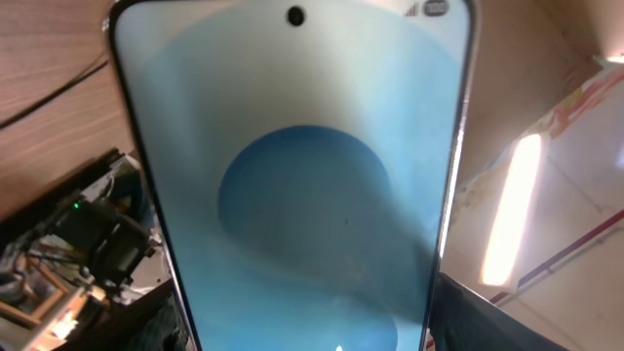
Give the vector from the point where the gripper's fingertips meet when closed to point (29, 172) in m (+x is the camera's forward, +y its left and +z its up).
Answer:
(0.260, 0.321, 0.039)

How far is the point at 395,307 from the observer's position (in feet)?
0.302

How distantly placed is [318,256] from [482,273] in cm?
294.4

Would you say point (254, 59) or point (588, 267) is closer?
point (254, 59)

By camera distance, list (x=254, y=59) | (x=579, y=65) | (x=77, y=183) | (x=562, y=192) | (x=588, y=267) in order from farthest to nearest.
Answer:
(x=562, y=192), (x=588, y=267), (x=579, y=65), (x=77, y=183), (x=254, y=59)

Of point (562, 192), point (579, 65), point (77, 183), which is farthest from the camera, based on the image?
point (562, 192)

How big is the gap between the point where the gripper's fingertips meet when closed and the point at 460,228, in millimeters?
3062

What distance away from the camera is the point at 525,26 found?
771mm

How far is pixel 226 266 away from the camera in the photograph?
0.083m

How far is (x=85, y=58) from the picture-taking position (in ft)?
1.001

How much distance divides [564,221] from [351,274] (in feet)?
10.115

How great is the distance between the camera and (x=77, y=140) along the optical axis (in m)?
0.409

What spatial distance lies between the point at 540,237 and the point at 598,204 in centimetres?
45.7

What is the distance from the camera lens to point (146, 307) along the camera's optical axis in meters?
0.070

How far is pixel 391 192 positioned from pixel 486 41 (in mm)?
890

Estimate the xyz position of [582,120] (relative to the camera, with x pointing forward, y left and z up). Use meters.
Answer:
(2.521, -2.179, 0.452)

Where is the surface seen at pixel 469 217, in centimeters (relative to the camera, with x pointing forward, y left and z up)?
(279.7, -139.4, -36.9)

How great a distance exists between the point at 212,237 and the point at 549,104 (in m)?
1.050

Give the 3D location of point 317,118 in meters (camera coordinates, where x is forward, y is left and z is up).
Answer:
(0.069, -0.001, 0.013)

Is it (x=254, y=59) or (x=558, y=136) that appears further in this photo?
(x=558, y=136)

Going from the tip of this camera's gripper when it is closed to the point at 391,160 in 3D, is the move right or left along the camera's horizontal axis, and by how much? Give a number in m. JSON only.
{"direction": "right", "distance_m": 0.019}

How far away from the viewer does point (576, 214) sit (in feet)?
7.926

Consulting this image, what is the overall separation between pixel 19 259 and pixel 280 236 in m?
0.507

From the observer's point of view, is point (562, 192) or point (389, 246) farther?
point (562, 192)

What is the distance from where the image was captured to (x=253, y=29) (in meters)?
0.061

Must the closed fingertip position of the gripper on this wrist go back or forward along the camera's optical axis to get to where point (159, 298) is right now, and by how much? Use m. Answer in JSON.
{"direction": "back", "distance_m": 0.020}

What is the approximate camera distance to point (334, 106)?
68 mm
